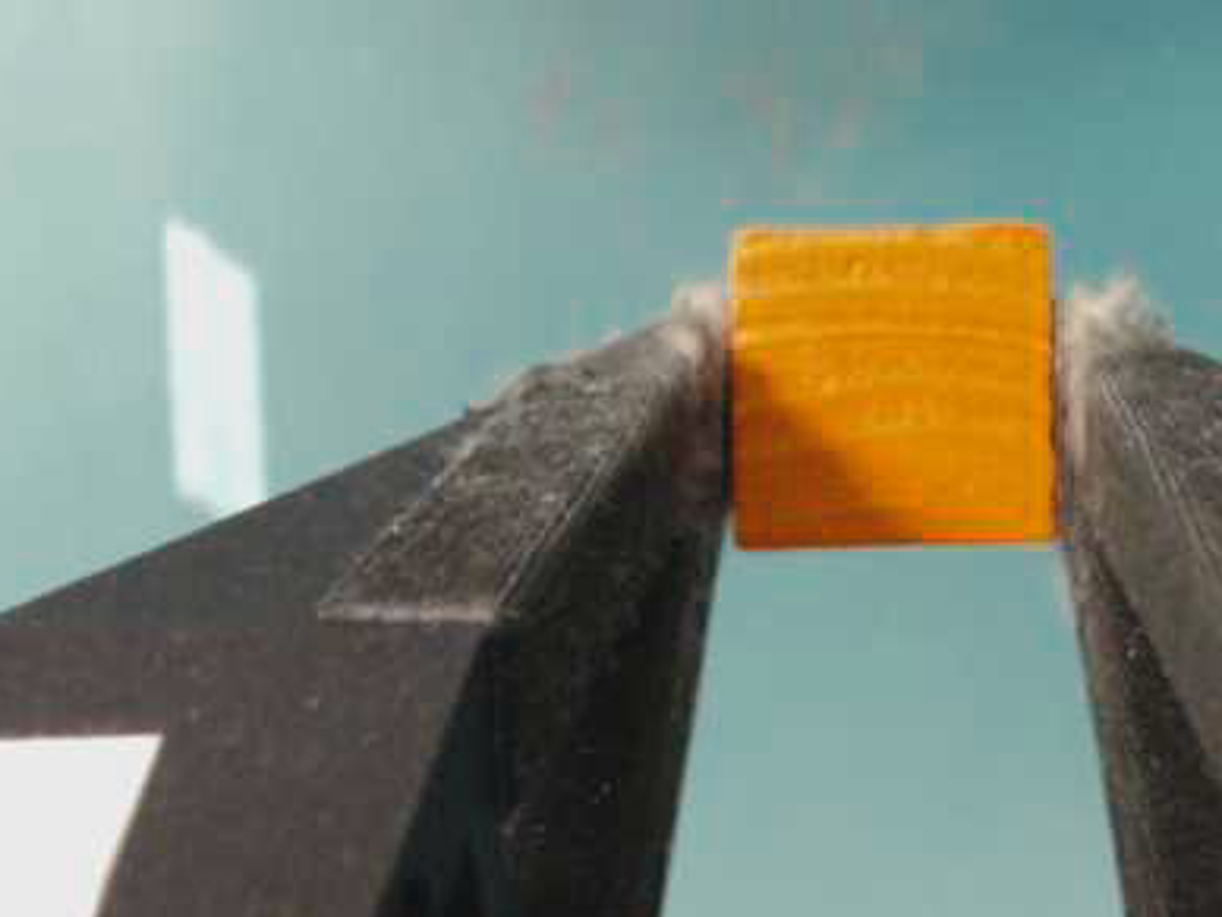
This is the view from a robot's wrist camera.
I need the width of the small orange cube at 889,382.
2.2 centimetres

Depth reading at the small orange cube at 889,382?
13.9 centimetres

